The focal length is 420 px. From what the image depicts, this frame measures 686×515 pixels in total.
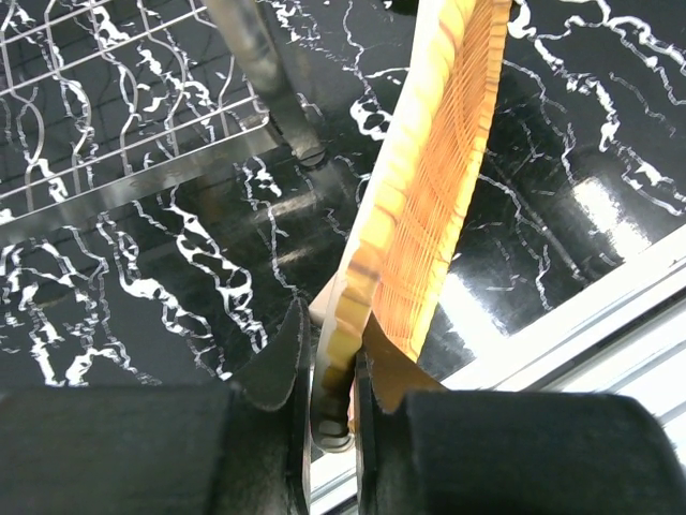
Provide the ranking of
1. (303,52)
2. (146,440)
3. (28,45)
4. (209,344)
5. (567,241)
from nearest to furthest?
(146,440) < (567,241) < (209,344) < (303,52) < (28,45)

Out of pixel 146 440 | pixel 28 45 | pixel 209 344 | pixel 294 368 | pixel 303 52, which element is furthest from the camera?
pixel 28 45

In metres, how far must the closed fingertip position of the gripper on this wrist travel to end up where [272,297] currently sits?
0.163

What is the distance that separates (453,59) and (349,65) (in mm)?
245

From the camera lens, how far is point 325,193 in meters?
0.309

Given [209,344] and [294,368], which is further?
[209,344]

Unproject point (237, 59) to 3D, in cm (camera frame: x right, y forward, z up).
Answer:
(-5.0, 19.5, 9.5)

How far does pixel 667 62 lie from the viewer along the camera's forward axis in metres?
0.284

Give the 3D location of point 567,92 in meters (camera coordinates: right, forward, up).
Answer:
(0.157, 0.292, 0.119)

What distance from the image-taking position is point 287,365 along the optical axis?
90mm

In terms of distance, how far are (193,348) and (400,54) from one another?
270 mm

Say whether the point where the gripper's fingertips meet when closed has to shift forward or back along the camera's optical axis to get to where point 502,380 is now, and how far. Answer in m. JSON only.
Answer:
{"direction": "forward", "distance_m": 0.123}

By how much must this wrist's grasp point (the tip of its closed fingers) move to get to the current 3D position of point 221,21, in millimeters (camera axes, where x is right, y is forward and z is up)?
(-50, 27, 121)

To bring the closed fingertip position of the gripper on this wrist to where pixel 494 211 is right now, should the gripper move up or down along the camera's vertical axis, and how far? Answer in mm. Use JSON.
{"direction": "up", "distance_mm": 53}

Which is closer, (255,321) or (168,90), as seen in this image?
(255,321)

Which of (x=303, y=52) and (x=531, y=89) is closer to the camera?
(x=531, y=89)

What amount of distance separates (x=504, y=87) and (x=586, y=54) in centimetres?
6.1

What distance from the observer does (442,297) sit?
0.285 metres

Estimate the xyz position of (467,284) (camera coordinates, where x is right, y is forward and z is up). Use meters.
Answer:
(0.084, 0.284, -0.016)

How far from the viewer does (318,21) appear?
331mm

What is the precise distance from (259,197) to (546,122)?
0.213 metres

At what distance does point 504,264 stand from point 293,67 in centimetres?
22.0

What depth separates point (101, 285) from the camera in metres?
0.328

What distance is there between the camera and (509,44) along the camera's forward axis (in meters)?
0.303

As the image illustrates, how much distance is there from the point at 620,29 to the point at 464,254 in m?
0.195

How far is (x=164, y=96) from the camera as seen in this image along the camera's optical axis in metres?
0.344

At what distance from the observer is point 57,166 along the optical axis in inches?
13.81
